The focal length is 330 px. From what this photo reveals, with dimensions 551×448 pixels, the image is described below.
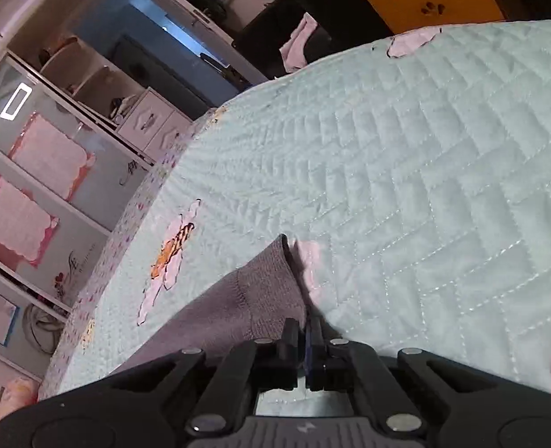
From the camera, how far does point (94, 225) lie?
2.110 m

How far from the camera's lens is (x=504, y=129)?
114 mm

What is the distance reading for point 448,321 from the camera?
0.315ft

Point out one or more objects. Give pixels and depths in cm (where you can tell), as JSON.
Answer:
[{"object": "bedspread", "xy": [463, 178], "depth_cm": 12.0}, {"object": "ribbed cuff", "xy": [258, 294]}]

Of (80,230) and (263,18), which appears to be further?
(80,230)

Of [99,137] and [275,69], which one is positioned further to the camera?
[99,137]

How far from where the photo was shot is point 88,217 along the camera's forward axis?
6.839 feet

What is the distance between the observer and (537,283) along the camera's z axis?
74mm

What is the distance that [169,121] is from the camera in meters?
2.157

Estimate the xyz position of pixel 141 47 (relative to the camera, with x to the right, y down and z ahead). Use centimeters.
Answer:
(-177.2, -228.2, 363.8)

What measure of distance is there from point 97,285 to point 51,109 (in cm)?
175.0

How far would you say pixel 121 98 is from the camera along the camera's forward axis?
2.199 m

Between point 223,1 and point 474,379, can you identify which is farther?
point 223,1

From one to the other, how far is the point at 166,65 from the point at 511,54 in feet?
14.815

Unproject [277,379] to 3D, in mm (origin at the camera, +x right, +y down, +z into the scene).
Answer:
(0, 46, 91)

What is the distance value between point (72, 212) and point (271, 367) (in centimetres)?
240.9

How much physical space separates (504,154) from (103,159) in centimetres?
239.3

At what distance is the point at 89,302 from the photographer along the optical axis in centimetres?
84.7
